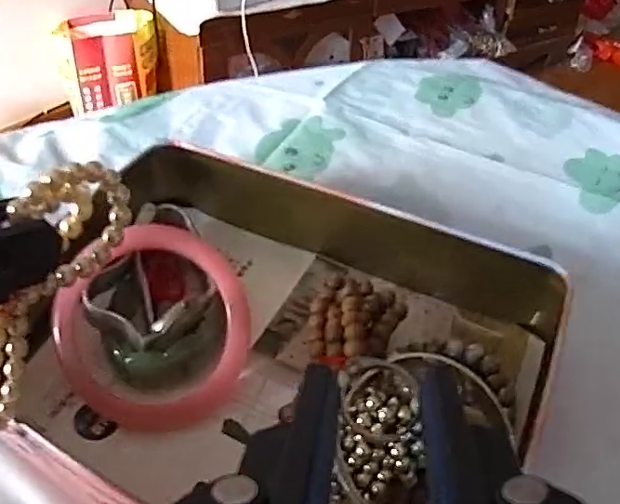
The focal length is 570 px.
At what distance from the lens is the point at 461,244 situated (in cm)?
21.8

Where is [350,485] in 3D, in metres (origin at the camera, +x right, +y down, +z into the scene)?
(0.011, 0.072, 0.165)

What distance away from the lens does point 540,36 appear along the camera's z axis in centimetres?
167.2

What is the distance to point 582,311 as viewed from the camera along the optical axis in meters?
0.242

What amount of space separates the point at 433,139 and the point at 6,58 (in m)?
1.304

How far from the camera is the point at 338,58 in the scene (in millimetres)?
1285

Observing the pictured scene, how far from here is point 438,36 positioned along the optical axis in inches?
58.68

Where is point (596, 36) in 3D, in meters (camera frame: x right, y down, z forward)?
(1.136, -0.871, 1.964)

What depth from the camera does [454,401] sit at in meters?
0.105

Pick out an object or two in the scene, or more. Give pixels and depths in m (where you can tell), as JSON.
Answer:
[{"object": "pink bangle", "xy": [151, 335]}, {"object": "open metal tin", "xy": [362, 227], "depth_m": 0.240}]

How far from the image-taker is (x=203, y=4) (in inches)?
39.17

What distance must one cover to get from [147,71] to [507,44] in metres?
1.055

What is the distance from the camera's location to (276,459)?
0.092 metres

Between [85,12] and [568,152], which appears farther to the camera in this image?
[85,12]

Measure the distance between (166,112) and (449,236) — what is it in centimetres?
21.4

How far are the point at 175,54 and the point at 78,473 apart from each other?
1175 mm

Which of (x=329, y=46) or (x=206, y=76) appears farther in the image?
(x=329, y=46)

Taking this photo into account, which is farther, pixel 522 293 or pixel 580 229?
pixel 580 229
